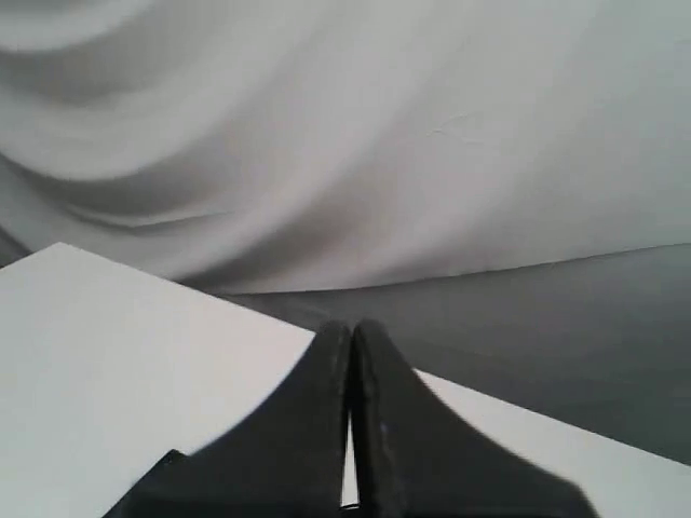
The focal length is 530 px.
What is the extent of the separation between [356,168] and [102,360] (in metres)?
0.447

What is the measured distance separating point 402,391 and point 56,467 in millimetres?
621

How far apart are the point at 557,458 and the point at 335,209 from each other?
48.3cm

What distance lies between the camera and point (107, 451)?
1.923 feet

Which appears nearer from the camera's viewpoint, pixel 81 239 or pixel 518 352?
pixel 518 352

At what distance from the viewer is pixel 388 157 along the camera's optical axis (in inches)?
30.66

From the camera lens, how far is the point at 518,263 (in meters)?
0.777

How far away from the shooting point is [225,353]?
719 mm

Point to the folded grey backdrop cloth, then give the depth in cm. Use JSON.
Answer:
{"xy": [378, 141], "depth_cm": 77.2}

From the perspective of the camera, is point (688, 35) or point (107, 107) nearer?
point (688, 35)

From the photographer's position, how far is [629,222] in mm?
674

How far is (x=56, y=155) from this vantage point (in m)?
1.146

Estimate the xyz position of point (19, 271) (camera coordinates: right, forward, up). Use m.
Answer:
(-0.563, 0.932, -0.058)

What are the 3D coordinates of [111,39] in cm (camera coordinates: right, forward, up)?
(-37.8, 87.4, 32.3)

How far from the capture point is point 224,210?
39.75 inches

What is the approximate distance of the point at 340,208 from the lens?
0.871 metres

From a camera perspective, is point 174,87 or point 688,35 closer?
point 688,35

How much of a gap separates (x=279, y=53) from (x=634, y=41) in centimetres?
45.0
